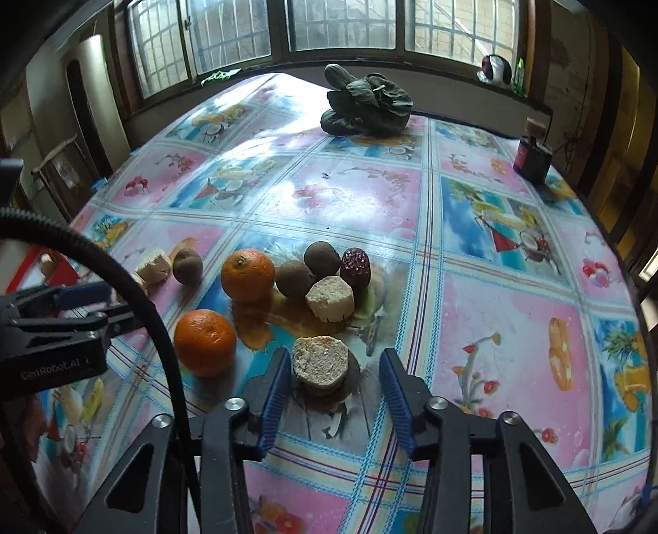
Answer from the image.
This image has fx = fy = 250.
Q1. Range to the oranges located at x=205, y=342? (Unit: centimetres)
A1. Along the camera's viewing axis, the oranges located at x=205, y=342 is 10.7 centimetres out.

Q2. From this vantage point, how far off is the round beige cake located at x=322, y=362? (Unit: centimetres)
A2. The range from the camera to the round beige cake located at x=322, y=362 is 11.5 centimetres.

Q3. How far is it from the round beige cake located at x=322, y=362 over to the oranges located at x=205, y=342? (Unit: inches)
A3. The round beige cake located at x=322, y=362 and the oranges located at x=205, y=342 are 2.2 inches apart.

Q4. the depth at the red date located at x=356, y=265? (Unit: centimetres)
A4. The distance between the lens and the red date located at x=356, y=265 is 14.6 centimetres.

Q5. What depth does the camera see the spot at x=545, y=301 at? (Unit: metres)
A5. The spot at x=545, y=301 appears at a camera distance of 0.139 metres.

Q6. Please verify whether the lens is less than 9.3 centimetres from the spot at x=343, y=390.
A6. no

